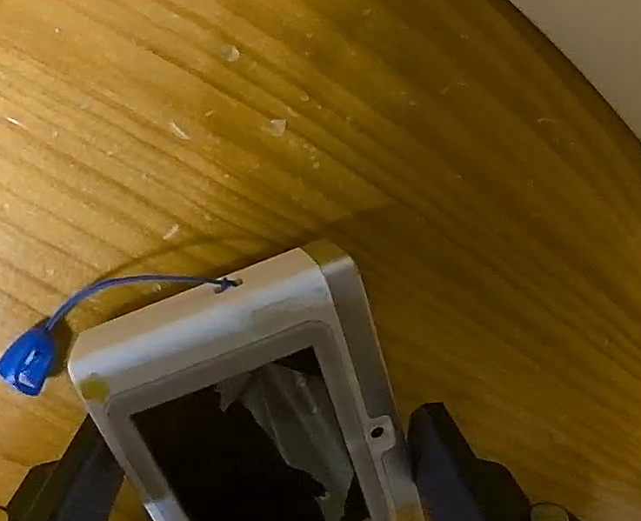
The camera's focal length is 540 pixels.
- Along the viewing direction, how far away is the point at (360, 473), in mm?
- Its depth is about 106 mm.
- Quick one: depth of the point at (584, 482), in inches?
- Roughly 6.2 in.
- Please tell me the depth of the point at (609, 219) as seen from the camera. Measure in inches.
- About 5.2 in.
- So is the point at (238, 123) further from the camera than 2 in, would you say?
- Yes
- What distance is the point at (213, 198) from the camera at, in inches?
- That's 4.1 in.
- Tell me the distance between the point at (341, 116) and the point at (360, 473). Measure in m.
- 0.074 m or so.
